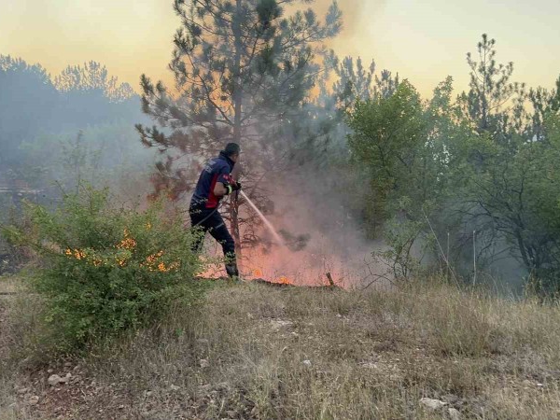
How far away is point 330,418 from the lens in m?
2.44

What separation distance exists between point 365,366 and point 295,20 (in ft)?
40.3

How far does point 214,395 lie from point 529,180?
38.9 feet

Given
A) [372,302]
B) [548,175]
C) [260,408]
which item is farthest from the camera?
[548,175]

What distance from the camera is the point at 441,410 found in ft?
8.35

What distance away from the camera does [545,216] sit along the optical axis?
12.1 metres

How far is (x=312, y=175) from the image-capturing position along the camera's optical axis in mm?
14696

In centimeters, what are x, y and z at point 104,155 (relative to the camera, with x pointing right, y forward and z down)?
(-1696, 4555, -528)

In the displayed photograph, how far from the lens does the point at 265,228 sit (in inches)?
587

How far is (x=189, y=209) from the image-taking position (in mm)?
5905

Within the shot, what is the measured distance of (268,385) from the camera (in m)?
2.79

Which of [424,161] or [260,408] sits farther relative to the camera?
[424,161]

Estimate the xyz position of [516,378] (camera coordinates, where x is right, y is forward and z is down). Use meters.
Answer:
(1.51, 2.90, 1.08)

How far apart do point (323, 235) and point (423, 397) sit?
13.1 meters

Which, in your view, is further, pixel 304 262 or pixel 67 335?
pixel 304 262

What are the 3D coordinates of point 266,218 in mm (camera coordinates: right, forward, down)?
(-425, 14829, 282)

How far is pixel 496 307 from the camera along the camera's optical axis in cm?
446

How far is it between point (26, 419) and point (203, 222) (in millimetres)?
3507

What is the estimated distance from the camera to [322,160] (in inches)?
569

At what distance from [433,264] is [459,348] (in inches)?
223

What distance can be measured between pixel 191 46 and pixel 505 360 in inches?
482

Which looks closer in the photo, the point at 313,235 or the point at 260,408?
the point at 260,408

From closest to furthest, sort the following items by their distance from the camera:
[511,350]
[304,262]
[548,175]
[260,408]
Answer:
[260,408]
[511,350]
[548,175]
[304,262]
